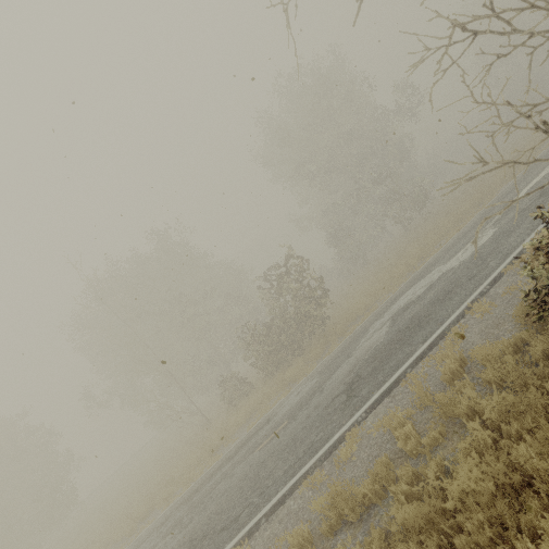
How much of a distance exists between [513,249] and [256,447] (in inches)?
418

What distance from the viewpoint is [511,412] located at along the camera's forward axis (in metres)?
4.93

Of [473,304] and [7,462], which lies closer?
[473,304]

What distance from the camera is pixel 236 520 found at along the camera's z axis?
8.89 meters

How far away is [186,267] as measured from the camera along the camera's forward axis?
3108 centimetres

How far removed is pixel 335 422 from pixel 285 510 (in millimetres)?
2416

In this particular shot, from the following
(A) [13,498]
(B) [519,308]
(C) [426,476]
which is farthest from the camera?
(A) [13,498]

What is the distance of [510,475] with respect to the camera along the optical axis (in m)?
4.15

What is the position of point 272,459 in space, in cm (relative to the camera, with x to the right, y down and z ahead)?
(-4, 542, 1034)

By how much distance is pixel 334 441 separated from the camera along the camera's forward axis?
340 inches

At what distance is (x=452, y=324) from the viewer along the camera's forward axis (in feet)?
30.5

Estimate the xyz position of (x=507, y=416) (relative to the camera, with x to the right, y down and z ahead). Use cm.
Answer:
(352, 214, 517)

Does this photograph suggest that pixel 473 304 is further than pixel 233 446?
No

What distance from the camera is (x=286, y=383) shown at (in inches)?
703

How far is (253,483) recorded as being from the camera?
9.92m

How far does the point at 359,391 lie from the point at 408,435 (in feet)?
11.1

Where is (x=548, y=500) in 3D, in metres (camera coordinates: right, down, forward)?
(3.23, 2.65, 4.03)

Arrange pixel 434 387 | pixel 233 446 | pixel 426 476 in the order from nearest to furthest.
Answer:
pixel 426 476
pixel 434 387
pixel 233 446

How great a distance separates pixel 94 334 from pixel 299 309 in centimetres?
2261

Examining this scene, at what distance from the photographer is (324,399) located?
11.3 metres

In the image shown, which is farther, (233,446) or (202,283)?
(202,283)

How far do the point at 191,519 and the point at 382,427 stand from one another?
730 cm
